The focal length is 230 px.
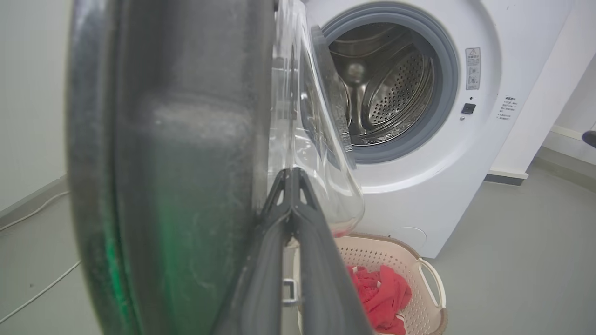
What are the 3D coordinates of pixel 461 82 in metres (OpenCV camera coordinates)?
(0.345, -0.168, 0.464)

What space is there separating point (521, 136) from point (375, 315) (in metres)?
1.155

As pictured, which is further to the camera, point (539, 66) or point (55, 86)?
point (55, 86)

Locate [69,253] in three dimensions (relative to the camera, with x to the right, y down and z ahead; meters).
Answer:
(-0.683, 0.276, 0.655)

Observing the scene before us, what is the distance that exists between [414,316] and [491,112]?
0.483 metres

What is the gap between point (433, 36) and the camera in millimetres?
429

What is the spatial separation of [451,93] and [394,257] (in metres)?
0.424

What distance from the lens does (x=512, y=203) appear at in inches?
40.22

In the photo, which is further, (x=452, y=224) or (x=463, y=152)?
(x=452, y=224)

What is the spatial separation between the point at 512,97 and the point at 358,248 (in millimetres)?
486

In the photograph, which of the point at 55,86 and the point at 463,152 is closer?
the point at 463,152

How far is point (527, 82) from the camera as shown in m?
0.425

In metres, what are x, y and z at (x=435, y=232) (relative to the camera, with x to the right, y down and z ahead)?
(0.399, 0.202, 0.647)

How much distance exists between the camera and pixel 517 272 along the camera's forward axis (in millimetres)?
704

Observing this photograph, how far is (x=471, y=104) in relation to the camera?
1.578 ft

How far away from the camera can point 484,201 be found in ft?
3.342

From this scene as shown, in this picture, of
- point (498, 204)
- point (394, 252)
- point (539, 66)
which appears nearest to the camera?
point (539, 66)

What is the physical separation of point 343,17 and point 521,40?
1.091ft

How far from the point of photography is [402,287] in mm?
553

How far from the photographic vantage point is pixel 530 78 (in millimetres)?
421

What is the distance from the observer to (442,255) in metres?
0.751

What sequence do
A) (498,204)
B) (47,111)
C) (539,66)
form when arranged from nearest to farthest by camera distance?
(539,66) → (47,111) → (498,204)

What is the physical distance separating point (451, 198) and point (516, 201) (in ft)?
2.561
